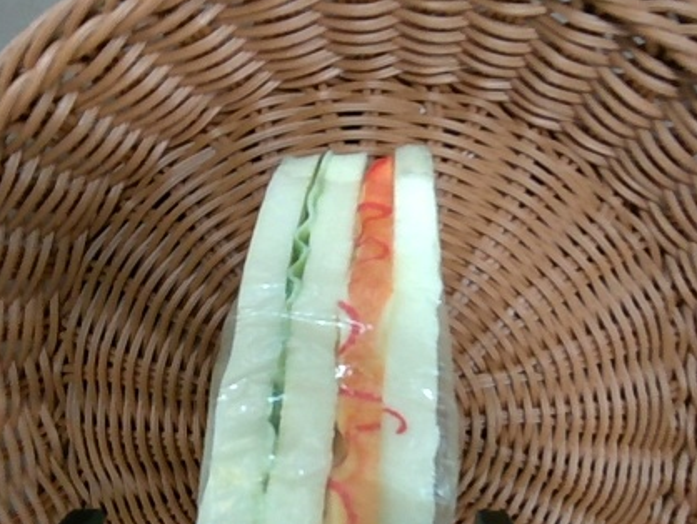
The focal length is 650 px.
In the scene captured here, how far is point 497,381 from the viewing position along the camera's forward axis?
0.22 metres

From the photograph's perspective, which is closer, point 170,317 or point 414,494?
point 414,494

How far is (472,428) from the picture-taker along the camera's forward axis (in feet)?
0.72

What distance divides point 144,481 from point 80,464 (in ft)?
0.08

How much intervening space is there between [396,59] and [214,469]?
13.3 cm

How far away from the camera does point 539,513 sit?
22.2cm

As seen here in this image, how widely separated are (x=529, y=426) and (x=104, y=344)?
14.8 cm

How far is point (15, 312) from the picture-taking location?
20.4cm

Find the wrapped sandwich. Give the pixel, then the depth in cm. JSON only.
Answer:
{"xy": [324, 458], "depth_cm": 13.1}

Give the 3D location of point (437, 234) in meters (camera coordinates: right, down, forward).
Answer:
(0.023, -0.007, 0.170)

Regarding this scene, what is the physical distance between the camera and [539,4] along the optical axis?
0.17 m

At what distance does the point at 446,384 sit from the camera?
0.15m

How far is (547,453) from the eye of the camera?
0.22m

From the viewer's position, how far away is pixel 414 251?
0.541ft

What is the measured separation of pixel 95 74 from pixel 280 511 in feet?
0.41

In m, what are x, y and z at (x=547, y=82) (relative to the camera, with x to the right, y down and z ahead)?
(0.058, -0.052, 0.193)

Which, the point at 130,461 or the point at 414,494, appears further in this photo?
the point at 130,461

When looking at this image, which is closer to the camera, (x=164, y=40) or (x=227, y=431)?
(x=227, y=431)
